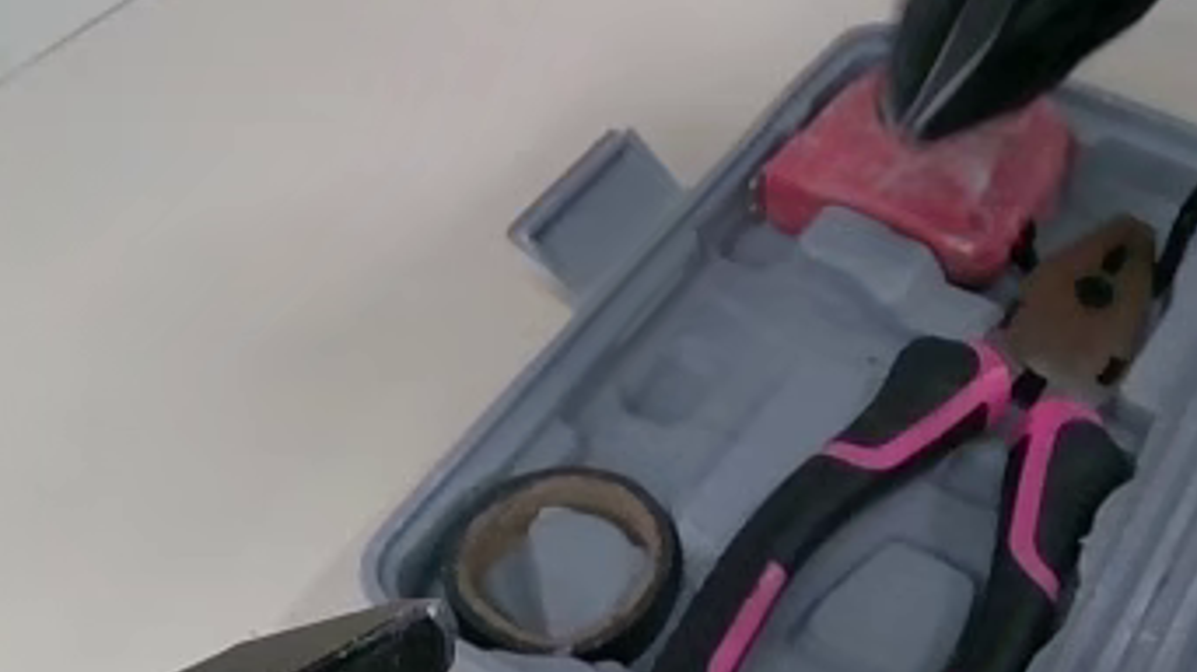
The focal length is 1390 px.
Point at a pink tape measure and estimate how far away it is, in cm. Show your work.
Location: (908, 187)
Opposite edges: (800, 130), (1051, 207)
Span in pixels = √((1051 - 800)² + (207 - 130)²) = 263 px
Physical span ≈ 6.0 cm
Depth = focal length × physical span / span in pixels = 1390 × 6.0 / 263 = 31.7 cm
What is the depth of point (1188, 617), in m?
0.241
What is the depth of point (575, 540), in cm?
26.2
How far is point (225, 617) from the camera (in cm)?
25.9
